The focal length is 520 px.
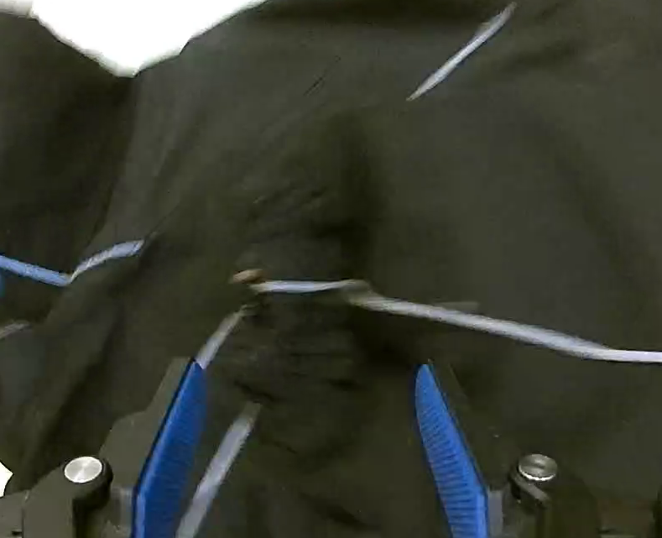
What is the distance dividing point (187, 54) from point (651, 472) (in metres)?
0.293

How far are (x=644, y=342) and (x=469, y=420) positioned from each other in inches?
3.86

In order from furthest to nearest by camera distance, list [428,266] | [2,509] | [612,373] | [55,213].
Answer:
[55,213]
[428,266]
[612,373]
[2,509]

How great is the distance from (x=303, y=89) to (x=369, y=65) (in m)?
0.033

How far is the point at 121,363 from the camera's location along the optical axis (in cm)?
21.5

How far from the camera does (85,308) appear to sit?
0.721 feet

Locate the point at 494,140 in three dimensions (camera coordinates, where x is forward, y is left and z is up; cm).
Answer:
(18.7, -6.3, 4.9)

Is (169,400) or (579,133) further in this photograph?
(579,133)

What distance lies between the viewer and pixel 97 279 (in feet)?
0.724

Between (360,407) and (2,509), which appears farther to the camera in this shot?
(360,407)

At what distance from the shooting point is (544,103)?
0.181 metres

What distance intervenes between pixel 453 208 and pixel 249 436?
4.60 inches

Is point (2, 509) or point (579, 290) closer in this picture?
point (2, 509)

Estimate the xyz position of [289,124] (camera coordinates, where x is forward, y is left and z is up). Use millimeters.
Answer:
(223, 18, 64)

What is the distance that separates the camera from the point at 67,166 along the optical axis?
0.242 meters

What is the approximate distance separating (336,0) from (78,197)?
0.168 m

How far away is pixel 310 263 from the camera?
0.187 metres

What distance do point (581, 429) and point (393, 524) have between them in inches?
2.77

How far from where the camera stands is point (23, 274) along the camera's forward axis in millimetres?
226

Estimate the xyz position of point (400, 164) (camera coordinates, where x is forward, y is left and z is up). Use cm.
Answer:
(20.0, -2.8, 4.1)

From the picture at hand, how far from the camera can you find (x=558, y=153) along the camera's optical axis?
0.175m

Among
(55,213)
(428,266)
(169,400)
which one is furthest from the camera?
(55,213)

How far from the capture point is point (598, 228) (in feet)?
0.535
